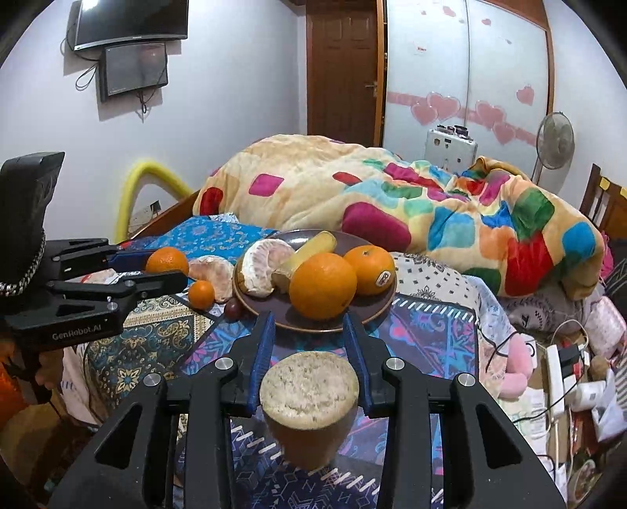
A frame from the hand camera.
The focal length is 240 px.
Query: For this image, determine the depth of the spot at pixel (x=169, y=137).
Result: approx. 113.4 centimeters
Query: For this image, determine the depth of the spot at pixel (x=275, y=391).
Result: approx. 7.3 centimeters
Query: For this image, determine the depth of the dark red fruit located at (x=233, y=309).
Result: approx. 24.5 centimeters
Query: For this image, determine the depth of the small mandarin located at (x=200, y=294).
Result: approx. 25.1 centimeters
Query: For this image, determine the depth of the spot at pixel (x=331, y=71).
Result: approx. 204.0 centimeters
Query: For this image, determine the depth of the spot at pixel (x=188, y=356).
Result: approx. 20.6 centimeters
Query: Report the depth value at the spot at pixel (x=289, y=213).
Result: approx. 57.4 centimeters
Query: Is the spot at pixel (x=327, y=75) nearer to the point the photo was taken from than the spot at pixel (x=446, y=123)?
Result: no
